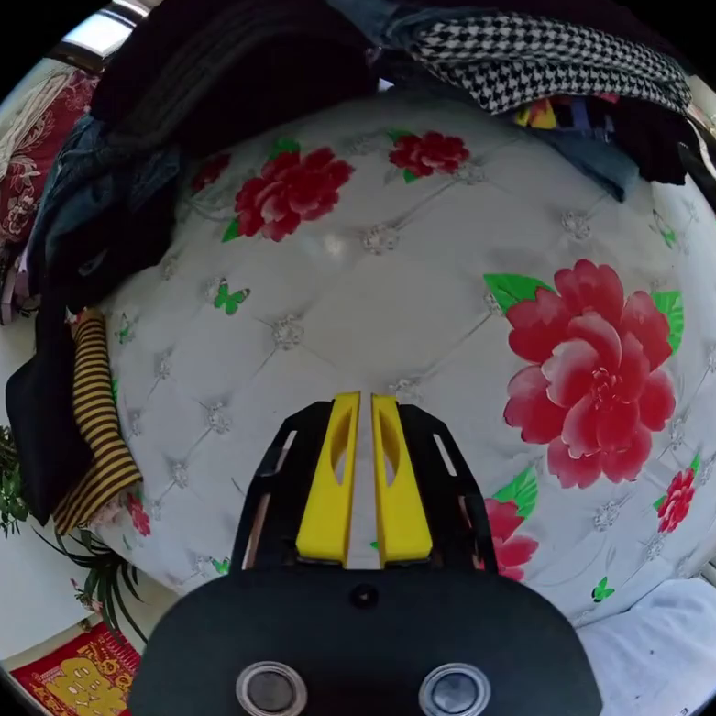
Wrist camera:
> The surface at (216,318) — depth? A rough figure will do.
That's 29 cm.
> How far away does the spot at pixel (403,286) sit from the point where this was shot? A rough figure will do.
Roughly 23 cm.
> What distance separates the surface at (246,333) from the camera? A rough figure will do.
27 cm from the camera.
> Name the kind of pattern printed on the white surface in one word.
Floral
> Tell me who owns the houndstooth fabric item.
Can't tell from the photo.
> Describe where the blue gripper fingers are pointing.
The gripper fingers are yellow, not blue, and they point forward over the floral surface.
